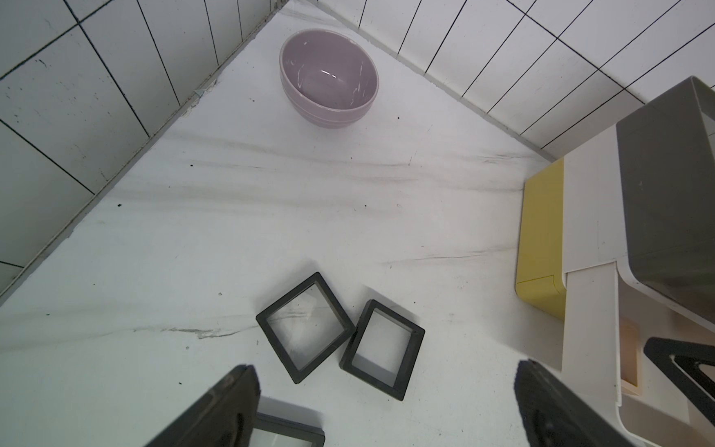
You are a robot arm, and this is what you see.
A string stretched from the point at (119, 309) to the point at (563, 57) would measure 0.605 metres.
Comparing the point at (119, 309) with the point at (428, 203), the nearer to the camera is the point at (119, 309).
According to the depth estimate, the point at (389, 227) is 0.343 metres from the camera.
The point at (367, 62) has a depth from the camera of 0.335 metres.
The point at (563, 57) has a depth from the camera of 0.383 metres.
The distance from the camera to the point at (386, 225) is 0.342 metres.
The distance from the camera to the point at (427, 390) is 0.297 metres.
